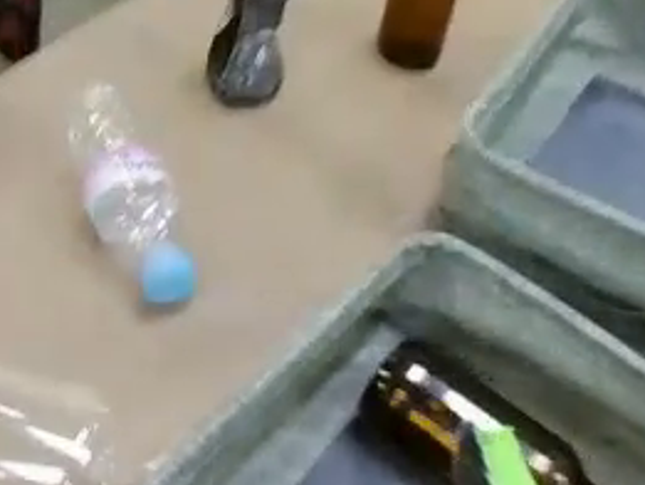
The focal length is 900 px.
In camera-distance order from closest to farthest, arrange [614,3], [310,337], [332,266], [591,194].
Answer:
[310,337], [332,266], [591,194], [614,3]

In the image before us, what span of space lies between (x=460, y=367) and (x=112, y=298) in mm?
206

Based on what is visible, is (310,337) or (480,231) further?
(480,231)

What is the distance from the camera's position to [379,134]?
654 mm

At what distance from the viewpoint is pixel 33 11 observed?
173.2cm

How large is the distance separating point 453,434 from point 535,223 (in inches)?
5.64

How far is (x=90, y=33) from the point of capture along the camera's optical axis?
2.251 ft

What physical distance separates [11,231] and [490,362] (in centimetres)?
30.3

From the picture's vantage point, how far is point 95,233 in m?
0.549

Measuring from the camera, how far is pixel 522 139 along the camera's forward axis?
2.141ft

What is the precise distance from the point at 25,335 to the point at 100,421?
0.236 ft

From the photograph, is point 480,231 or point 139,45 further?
point 139,45

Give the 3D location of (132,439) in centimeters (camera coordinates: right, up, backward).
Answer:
(-10.0, -10.5, -46.3)

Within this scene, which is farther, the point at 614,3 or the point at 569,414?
the point at 614,3

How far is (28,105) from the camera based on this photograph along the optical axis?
62.0cm

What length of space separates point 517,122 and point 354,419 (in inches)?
11.11

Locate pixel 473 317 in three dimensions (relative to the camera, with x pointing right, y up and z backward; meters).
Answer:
(0.084, -0.041, -0.492)

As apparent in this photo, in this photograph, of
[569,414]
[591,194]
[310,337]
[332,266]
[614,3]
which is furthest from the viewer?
[614,3]

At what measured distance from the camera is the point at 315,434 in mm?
476

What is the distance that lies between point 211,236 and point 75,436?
16.4 centimetres

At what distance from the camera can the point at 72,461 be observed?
0.447m

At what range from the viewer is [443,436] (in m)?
0.456

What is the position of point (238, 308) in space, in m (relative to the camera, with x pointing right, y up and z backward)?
(-0.049, -0.039, -0.531)
